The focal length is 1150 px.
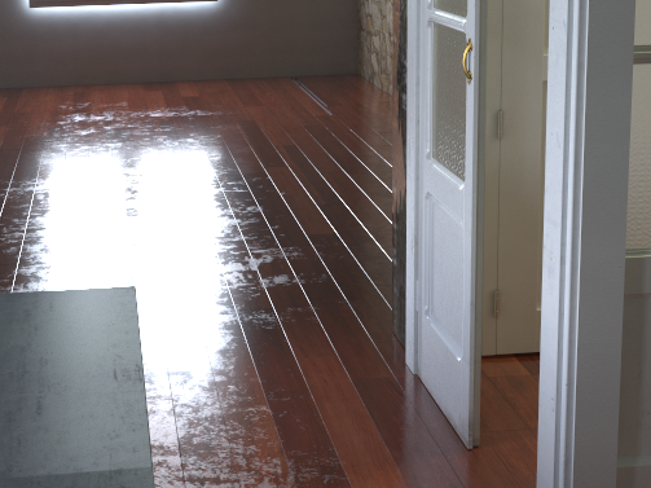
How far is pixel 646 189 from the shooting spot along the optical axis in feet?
8.52

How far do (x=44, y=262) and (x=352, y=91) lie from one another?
15.2ft

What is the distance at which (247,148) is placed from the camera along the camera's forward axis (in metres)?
7.08

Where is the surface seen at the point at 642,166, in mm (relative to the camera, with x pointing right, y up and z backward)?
(686, 173, -2581)

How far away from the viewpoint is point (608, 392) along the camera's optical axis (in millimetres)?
2595

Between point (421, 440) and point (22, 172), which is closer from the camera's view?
point (421, 440)

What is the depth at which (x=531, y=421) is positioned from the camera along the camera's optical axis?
3495 mm

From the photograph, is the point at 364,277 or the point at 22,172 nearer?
the point at 364,277

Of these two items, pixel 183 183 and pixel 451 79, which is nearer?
pixel 451 79

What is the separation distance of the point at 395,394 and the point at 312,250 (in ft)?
4.91

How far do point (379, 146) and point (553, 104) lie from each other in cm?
463

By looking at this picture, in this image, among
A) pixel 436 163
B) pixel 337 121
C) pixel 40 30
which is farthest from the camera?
pixel 40 30

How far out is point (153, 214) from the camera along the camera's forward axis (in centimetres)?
563

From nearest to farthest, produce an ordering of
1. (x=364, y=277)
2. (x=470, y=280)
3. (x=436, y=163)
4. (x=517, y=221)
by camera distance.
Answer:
(x=470, y=280)
(x=436, y=163)
(x=517, y=221)
(x=364, y=277)

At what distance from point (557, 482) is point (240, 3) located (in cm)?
750

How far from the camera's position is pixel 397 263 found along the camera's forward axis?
4008 millimetres

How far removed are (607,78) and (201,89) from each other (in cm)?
708

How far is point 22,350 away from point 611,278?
1232 mm

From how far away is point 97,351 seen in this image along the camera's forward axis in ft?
7.30

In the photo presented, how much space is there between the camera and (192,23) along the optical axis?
958 cm

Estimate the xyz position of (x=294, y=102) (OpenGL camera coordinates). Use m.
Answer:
(-0.23, 1.06, -8.60)

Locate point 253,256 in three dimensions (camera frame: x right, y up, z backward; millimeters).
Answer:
(-313, -55, -4974)

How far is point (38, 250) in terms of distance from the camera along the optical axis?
16.6ft
